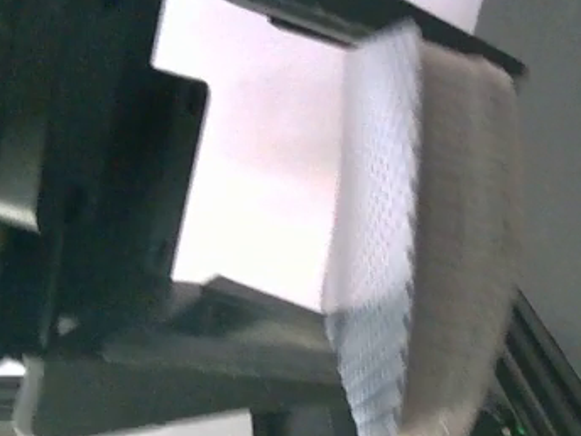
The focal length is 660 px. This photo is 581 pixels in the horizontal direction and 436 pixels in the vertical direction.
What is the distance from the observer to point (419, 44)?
94mm

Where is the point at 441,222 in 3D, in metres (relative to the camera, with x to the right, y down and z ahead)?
(0.021, 0.001, 0.091)

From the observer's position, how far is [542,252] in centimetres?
35.9

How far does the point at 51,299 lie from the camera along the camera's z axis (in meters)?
0.128

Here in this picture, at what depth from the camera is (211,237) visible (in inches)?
25.52

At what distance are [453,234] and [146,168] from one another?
7.4 centimetres

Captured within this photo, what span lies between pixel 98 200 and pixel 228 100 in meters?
0.454

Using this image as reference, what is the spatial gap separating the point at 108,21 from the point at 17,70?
0.057ft

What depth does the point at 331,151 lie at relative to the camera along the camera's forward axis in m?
0.609

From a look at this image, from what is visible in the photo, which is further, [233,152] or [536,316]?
[233,152]

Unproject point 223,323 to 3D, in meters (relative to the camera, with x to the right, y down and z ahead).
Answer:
(-0.014, 0.023, 0.148)

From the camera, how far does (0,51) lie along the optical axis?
4.58 inches

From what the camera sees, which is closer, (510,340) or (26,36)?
(26,36)

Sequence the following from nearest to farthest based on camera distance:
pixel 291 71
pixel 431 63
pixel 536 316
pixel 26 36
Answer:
1. pixel 431 63
2. pixel 26 36
3. pixel 536 316
4. pixel 291 71

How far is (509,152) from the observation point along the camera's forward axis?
9.2 cm

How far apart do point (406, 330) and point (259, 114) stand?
0.503 m

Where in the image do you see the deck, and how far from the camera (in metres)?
[439,267], 0.092 metres

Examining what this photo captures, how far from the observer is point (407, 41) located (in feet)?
0.312
